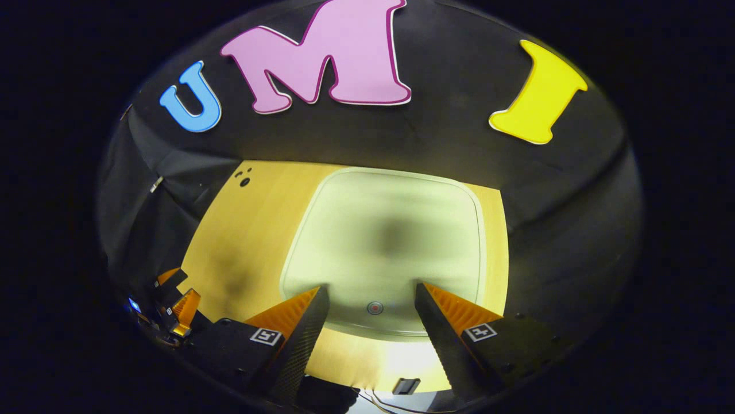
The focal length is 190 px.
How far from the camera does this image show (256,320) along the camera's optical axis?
0.078m

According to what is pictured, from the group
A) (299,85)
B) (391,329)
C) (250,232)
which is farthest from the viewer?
(250,232)

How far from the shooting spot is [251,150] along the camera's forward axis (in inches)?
21.38

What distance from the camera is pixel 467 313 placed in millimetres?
87

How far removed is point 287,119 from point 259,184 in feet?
1.215

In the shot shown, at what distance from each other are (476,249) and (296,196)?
0.533 meters

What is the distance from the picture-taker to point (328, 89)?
26.5 cm

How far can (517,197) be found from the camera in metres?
0.459

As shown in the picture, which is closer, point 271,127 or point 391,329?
point 391,329

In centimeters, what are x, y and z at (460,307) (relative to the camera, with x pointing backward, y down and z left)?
(-9.8, 7.2, -6.2)

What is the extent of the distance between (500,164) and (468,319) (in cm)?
44.2

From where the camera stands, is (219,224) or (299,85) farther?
(219,224)

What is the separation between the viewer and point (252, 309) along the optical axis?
36.9cm

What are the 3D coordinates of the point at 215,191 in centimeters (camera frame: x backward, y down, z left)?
(-67.3, -11.7, 75.3)

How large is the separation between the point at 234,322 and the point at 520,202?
2.350 feet

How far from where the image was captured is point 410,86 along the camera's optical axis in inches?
9.08

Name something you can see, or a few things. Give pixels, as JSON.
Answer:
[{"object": "lid", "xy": [390, 230]}]

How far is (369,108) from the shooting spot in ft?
1.003
